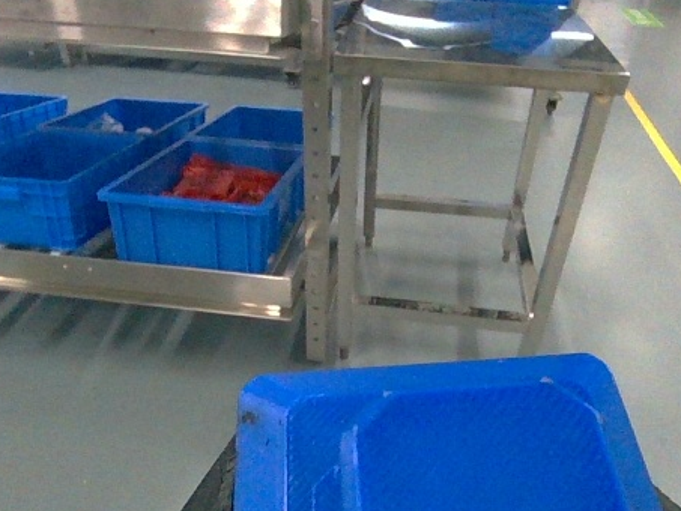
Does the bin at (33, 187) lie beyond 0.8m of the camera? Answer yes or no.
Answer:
yes
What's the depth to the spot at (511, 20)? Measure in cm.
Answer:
148.5
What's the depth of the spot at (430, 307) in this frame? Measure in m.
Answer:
1.492
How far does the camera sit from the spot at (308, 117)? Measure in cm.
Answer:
120.7
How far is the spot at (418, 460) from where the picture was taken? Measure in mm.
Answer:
65
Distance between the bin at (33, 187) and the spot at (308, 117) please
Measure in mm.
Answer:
612
